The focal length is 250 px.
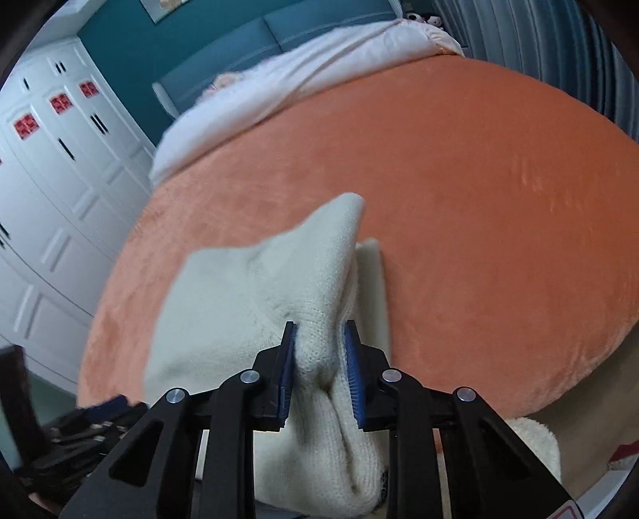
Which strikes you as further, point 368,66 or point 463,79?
point 368,66

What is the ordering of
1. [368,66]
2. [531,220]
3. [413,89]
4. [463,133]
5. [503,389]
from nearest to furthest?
[503,389]
[531,220]
[463,133]
[413,89]
[368,66]

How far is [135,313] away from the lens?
40.4 centimetres

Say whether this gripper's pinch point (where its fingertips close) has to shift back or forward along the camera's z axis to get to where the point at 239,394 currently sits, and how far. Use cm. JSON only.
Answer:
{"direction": "back", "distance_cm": 6.2}

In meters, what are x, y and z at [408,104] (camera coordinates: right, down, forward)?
(0.210, -0.394, 0.473)

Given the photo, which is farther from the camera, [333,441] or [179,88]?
[179,88]

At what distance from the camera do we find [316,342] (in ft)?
0.356

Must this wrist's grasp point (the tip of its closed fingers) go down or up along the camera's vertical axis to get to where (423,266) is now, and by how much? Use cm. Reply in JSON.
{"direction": "up", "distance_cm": 3.8}

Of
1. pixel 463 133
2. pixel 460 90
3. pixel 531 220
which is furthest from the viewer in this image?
pixel 460 90

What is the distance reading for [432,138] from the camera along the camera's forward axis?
0.353 m

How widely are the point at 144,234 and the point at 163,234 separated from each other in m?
0.185

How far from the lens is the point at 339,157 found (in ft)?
1.369

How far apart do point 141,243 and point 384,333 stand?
77.0 cm

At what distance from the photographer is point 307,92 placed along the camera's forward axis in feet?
2.668

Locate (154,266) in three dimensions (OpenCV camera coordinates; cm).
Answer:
(-38.3, -0.5, 47.9)

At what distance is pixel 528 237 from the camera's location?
19.3cm

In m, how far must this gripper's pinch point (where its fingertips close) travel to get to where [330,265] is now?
0.040

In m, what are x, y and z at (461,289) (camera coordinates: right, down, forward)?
(0.128, 0.019, 0.200)

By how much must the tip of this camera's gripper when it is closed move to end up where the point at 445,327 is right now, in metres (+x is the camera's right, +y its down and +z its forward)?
(0.105, 0.013, 0.058)

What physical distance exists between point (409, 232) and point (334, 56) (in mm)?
1012

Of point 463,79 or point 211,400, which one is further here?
point 463,79

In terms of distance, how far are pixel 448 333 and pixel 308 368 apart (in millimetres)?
139

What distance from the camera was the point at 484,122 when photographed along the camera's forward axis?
33.2 centimetres

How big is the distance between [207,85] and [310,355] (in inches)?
75.96

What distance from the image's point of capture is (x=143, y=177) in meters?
1.526

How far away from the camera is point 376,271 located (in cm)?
23.6

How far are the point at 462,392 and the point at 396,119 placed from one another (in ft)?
1.728
